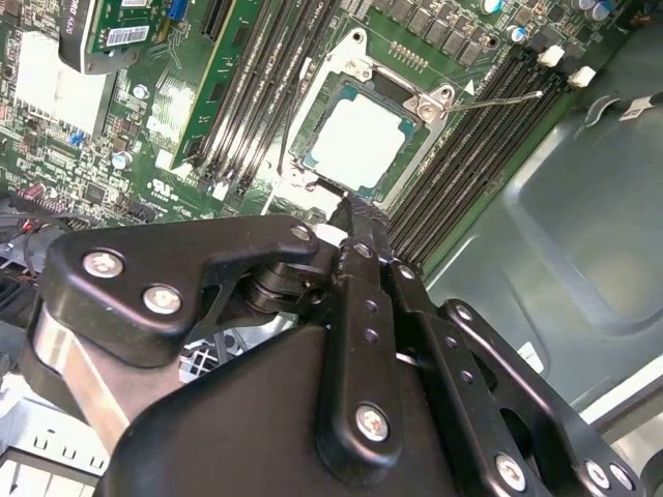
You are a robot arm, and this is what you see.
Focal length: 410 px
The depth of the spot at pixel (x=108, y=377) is 0.062 meters.
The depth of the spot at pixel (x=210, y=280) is 0.089 meters.
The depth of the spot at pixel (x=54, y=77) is 0.220 meters.
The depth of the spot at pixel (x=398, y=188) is 0.251 meters.
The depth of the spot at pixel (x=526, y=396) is 0.098 meters.
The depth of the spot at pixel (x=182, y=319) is 0.068 meters.
